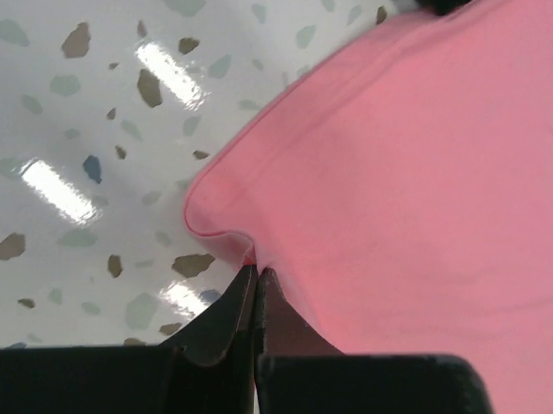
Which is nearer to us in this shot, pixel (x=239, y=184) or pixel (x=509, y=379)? Pixel (x=239, y=184)
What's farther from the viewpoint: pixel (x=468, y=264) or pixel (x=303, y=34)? Pixel (x=468, y=264)
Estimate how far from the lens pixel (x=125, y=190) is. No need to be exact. Approx. 213 mm
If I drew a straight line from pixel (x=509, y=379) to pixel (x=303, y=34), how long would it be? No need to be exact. Approx. 322 mm
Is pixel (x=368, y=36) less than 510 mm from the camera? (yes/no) Yes
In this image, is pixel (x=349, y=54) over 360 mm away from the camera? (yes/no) No
